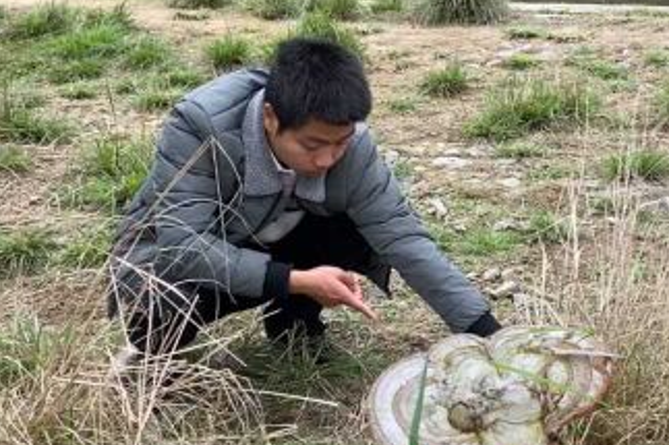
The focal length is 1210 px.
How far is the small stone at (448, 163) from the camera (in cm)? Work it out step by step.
Endpoints: (430, 162), (471, 162)
Physical span ≈ 14.1 cm
Span in the image = 471 − 430 = 41 px
Distance = focal length × physical span ÷ span in the image = 1210 × 14.1 ÷ 41 = 416.1 cm
